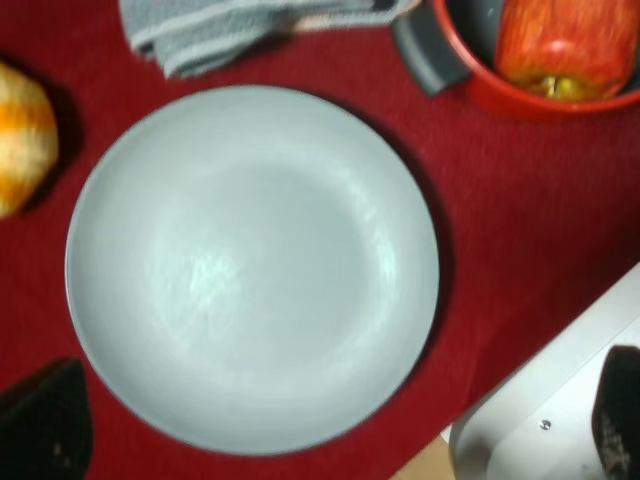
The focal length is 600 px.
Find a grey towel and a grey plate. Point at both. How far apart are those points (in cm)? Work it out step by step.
Grey towel: pixel (192, 37), depth ≈ 33.9 cm
Grey plate: pixel (252, 250), depth ≈ 37.2 cm
Offset in the image plane ≈ 12.2 cm
Depth offset = 37.2 - 33.9 = 3.3 cm
Straight-line distance = √(offset in the image plane² + depth offset²) = √(12.2² + 3.3²) = 12.6 cm
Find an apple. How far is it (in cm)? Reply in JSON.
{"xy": [570, 50], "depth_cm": 29.0}
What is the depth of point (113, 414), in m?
0.39
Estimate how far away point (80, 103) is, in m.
0.38
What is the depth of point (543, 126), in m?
0.37
